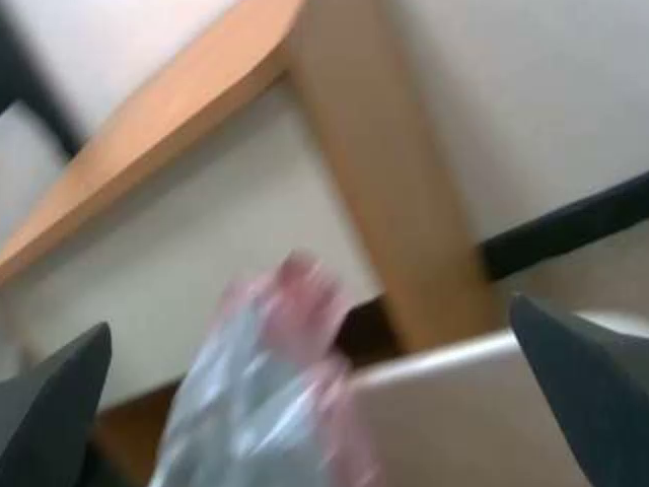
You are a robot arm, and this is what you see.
the spot at (102, 8) range from camera = 66.3 centimeters
Euclidean the spot at (102, 8)–the spot at (438, 216) = 49.3 centimeters
sensor-to-spot at (438, 216) distance = 55.5 centimeters
depth difference (the spot at (53, 149) farther than the spot at (534, 0)) = 12.5 centimeters
farther object (the spot at (199, 120) | the spot at (46, 5)) = the spot at (46, 5)
the spot at (436, 327) range from camera = 44.1 centimeters
